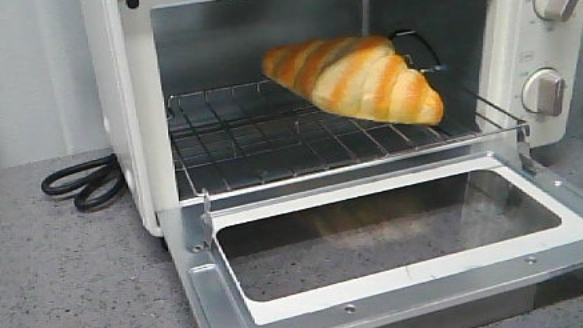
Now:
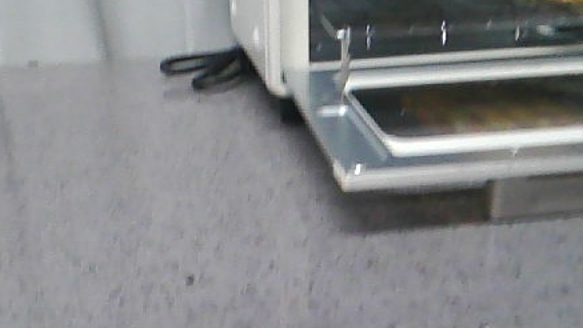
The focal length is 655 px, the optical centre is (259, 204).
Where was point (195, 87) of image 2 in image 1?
[78, 208]
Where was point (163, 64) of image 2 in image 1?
[45, 182]
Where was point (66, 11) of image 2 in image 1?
out of view
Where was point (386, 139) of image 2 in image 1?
[248, 302]
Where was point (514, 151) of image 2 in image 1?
[350, 306]
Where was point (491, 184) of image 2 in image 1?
out of view
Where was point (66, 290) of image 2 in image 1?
out of view
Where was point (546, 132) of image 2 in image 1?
[376, 279]
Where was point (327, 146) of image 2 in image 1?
[197, 321]
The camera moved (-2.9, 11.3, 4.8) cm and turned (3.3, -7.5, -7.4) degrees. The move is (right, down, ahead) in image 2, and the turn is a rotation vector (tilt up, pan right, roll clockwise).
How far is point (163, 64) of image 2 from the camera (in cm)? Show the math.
In image 1: (45, 182)
Lens distortion: small
Corrected for the turn = (45, 182) rotated by (-3.3, 7.5, 7.4) degrees = (139, 199)
Disparity in y = 199 - 64 = 135 px
Pixels from centre = 199 - 204 = -5 px
Depth = (focal length * move down - pixels from centre * move ahead) / disparity = (655 * 11.3 - (-5) * 4.8) / 135 = (7401.5 - (-24)) / 135 = 7425.5 / 135 = 55.0 cm
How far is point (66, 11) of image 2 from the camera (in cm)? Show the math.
In image 1: out of view, so can't triangulate
Depth: about 60.7 cm
